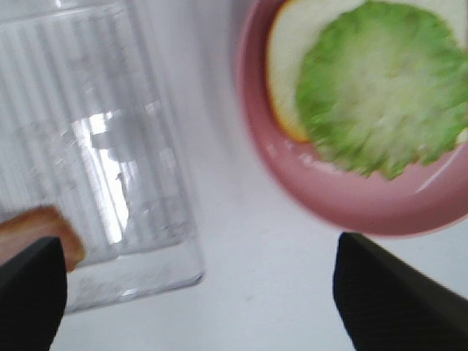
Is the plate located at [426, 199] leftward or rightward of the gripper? Right, that's it.
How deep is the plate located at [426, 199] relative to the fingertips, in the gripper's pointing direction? Approximately 0.162 m.
